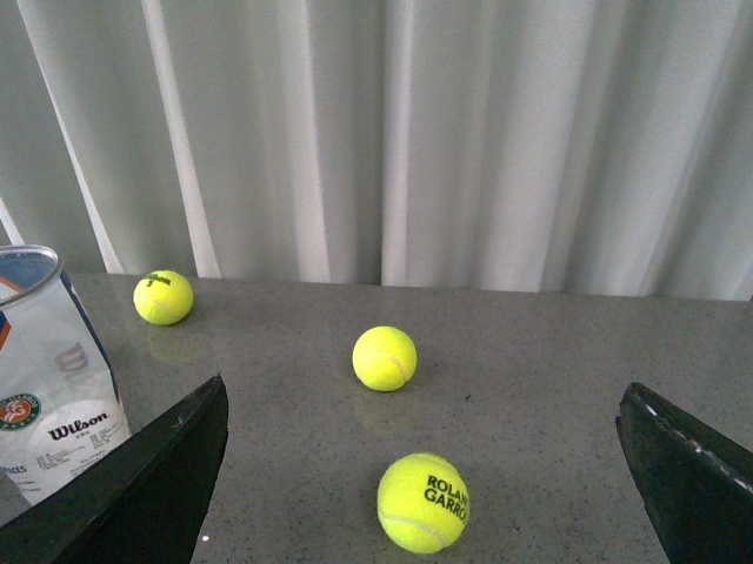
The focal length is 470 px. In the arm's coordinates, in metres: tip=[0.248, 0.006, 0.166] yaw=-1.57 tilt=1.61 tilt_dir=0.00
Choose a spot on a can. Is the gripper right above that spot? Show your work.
Can: at (61, 405)
Going straight down, the gripper lands: below the image
Offset right in the image ≈ -0.206 m
Offset up in the image ≈ 0.140 m
Image right, in the arm's axes = (cos(yaw), sin(yaw)) = (cos(-1.57), sin(-1.57)) = (0.001, -1.000)
Image up, in the arm's axes = (-sin(yaw), cos(yaw)) = (1.000, 0.001)
Move = offset right × image right + offset up × image up = -0.206 × (0.001, -1.000) + 0.140 × (1.000, 0.001) = (0.140, 0.206) m
Goal = tip + move = (0.248, 0.006) + (0.140, 0.206) = (0.388, 0.212) m
Distance to move = √(0.140² + 0.206²) = 0.249 m
Lined up (within 0.02 m)? 0.249 ≥ 0.02, so no
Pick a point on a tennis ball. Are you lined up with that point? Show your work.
Tennis ball: at (421, 496)
Going straight down, the gripper lands: below the image
Offset right in the image ≈ 0.017 m
Offset up in the image ≈ 0.140 m
Image right, in the arm's axes = (cos(yaw), sin(yaw)) = (cos(-1.57), sin(-1.57)) = (0.001, -1.000)
Image up, in the arm's axes = (-sin(yaw), cos(yaw)) = (1.000, 0.001)
Move = offset right × image right + offset up × image up = 0.017 × (0.001, -1.000) + 0.140 × (1.000, 0.001) = (0.140, -0.017) m
Goal = tip + move = (0.248, 0.006) + (0.140, -0.017) = (0.388, -0.011) m
Distance to move = √(0.140² + (-0.017)²) = 0.141 m
Lined up (within 0.02 m)? 0.141 ≥ 0.02, so no
